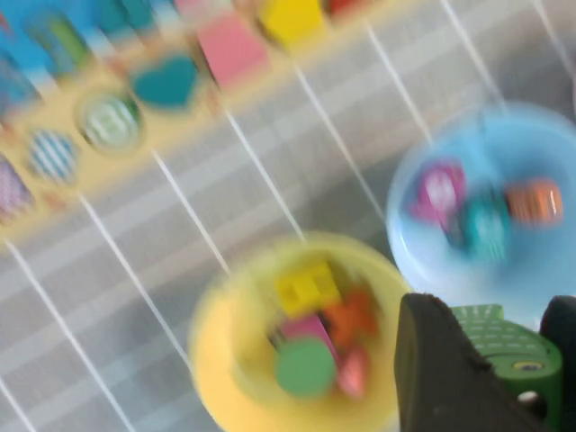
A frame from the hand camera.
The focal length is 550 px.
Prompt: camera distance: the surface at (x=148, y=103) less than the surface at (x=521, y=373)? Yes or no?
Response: No

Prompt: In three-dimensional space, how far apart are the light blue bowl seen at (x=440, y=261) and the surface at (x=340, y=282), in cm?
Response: Approximately 6.1 centimeters

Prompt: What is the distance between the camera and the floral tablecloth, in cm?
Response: Not in the image

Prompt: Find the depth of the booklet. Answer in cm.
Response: Not in view

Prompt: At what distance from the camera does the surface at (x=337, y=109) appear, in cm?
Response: Approximately 32.4 centimeters

